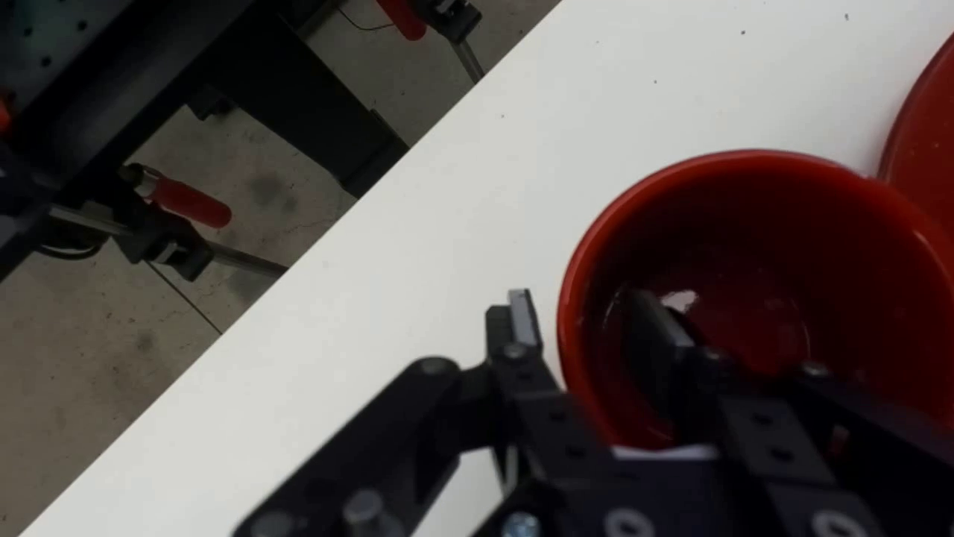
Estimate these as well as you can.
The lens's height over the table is 222 mm.
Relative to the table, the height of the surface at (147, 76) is 25 mm.
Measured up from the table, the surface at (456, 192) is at 0 mm.
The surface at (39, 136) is 27 mm above the table.
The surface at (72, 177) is 25 mm above the table.
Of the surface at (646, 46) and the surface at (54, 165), the surface at (646, 46) is lower.
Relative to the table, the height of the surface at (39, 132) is 27 mm.
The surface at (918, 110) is 24 mm above the table.
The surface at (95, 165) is 21 mm above the table.
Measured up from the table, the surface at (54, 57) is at 36 mm.
